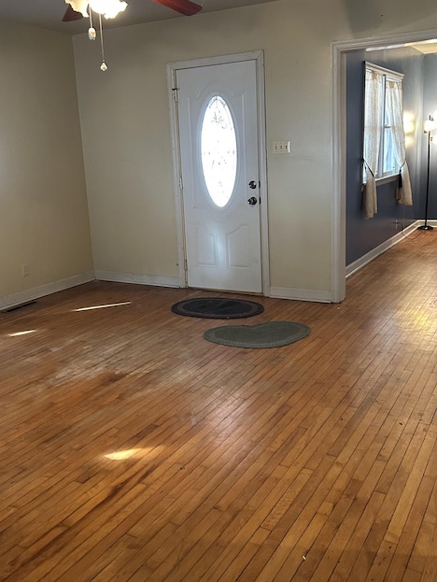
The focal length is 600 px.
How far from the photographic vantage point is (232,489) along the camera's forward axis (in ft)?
8.66

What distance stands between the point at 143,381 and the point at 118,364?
393mm

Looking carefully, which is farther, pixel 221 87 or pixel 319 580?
pixel 221 87

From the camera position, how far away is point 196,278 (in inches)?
245

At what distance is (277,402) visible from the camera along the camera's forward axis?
11.4 ft

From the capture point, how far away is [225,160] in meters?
5.74

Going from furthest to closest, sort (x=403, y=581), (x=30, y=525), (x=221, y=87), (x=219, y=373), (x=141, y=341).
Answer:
(x=221, y=87)
(x=141, y=341)
(x=219, y=373)
(x=30, y=525)
(x=403, y=581)

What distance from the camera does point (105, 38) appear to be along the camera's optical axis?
239 inches

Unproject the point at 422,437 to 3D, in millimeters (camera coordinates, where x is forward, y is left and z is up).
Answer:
(3008, -1012, -727)

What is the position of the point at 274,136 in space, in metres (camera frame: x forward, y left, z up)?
(5.43, -0.50, 1.40)

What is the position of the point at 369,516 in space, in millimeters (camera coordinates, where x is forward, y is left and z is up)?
(2420, -601, -898)

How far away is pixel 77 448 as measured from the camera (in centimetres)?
304

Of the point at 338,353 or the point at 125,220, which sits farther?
the point at 125,220

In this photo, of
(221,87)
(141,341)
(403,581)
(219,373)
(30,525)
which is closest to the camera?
(403,581)

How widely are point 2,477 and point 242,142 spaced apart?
382cm

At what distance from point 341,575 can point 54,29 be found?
221 inches

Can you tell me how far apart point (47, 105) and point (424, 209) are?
6173 millimetres

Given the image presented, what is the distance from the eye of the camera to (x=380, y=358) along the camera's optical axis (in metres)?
4.10

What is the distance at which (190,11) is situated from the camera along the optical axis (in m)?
3.48

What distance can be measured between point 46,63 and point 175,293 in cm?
267

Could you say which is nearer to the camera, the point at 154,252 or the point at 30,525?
the point at 30,525

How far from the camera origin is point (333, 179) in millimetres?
5267

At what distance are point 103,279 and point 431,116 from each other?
18.9 feet
